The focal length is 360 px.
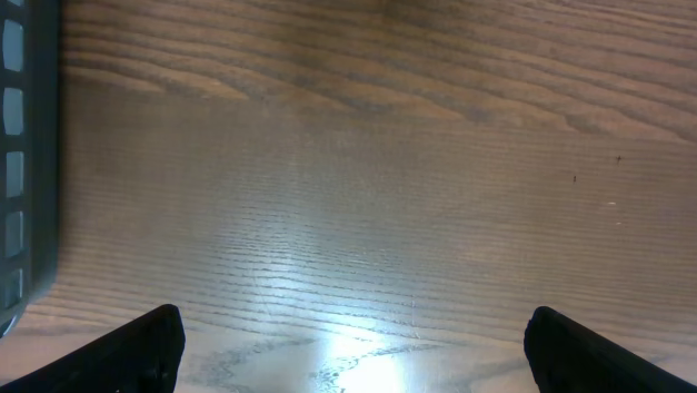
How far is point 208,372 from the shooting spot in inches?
11.48

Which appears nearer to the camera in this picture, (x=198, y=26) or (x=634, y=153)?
(x=198, y=26)

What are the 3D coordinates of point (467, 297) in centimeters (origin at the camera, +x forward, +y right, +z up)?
(29.1, 9.7, -8.2)

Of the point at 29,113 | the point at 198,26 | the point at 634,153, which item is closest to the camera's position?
the point at 29,113

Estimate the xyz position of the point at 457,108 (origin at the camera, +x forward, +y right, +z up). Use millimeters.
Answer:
(272, 82, 66)

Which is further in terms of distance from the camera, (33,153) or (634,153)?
(634,153)

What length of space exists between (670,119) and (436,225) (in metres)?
0.203

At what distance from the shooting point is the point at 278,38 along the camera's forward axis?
0.856 ft

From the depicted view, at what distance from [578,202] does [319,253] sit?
21.0cm

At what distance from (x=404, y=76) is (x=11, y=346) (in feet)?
1.209

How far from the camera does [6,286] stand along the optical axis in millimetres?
214

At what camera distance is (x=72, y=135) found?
0.264 m

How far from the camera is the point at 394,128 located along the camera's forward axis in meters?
0.272

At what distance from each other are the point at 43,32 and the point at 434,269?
31.6 cm

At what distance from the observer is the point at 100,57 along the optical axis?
258mm

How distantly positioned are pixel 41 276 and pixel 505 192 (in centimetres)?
34.5

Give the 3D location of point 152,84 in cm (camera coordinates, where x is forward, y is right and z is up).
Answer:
(26.2, -14.2, 8.1)

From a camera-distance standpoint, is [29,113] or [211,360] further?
[211,360]

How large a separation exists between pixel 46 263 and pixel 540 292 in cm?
37.8

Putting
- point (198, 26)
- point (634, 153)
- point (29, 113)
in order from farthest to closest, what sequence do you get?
point (634, 153)
point (198, 26)
point (29, 113)

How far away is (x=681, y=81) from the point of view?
0.275 metres

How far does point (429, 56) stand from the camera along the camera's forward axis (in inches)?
10.48

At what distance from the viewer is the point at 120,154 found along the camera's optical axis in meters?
0.267
